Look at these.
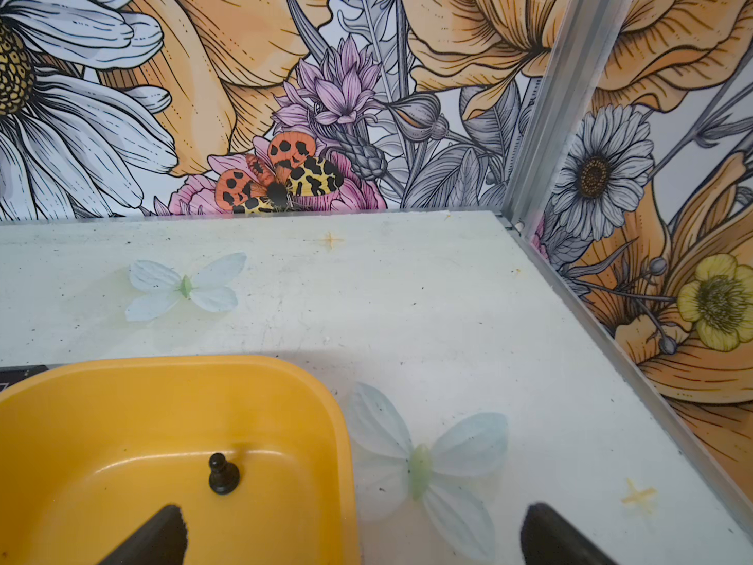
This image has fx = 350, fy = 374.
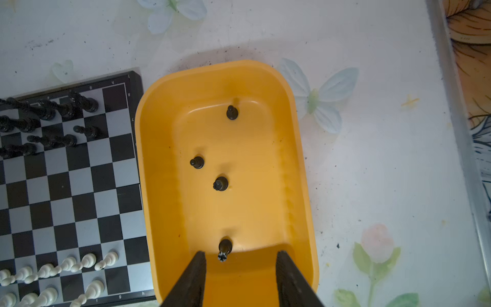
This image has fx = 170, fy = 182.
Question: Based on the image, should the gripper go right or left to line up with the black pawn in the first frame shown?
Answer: left

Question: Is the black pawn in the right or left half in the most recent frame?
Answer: left

